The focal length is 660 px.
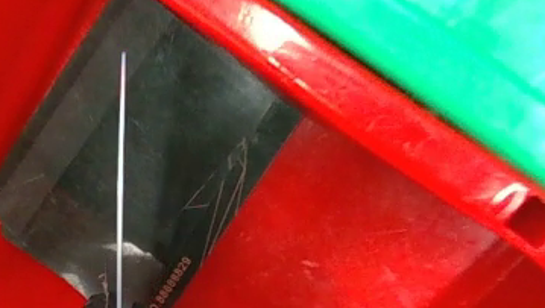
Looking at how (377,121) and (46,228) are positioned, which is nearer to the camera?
(377,121)

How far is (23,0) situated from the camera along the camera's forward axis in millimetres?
156

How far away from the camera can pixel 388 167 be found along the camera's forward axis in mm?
194

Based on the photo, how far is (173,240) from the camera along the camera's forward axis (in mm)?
197

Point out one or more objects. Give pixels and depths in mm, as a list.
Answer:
- dark card [212, 201]: 194 mm

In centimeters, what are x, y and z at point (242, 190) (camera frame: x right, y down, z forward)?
(-0.9, 1.1, 19.3)

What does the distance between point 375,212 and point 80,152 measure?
0.291 feet

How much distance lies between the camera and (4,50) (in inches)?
6.34

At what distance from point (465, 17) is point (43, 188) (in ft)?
0.419

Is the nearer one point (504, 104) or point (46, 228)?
point (504, 104)

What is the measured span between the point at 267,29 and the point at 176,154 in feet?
0.277

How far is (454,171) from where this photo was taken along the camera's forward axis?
117 mm

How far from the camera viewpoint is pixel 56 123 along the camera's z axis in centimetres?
19.6

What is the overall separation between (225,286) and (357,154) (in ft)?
0.183

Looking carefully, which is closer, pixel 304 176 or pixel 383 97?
pixel 383 97

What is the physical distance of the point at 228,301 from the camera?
20.4 cm

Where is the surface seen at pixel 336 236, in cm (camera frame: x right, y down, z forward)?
(1.8, 2.4, 19.8)

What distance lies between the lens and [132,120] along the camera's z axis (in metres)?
0.192
